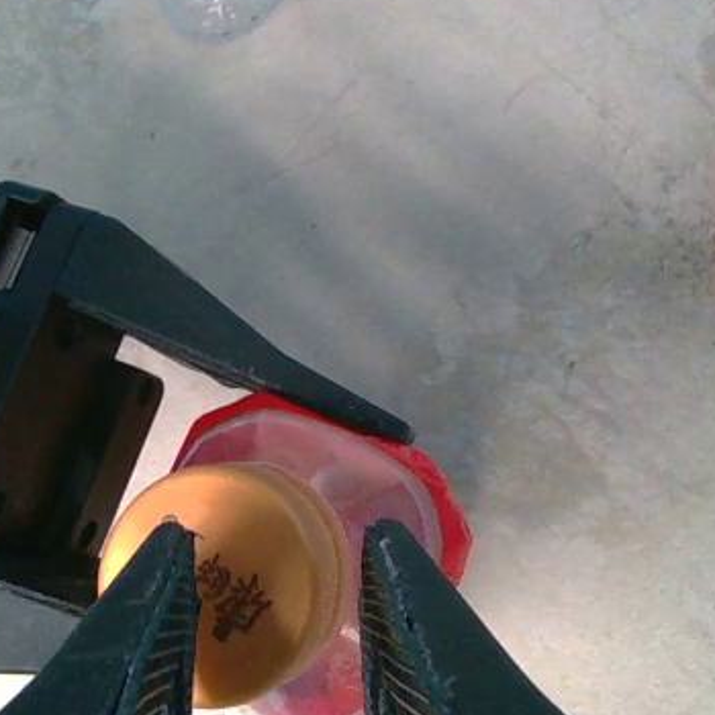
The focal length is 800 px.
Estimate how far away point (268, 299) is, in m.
0.349
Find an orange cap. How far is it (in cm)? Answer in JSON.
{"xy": [229, 583], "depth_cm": 10.3}
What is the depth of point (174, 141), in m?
0.385
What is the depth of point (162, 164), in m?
0.383
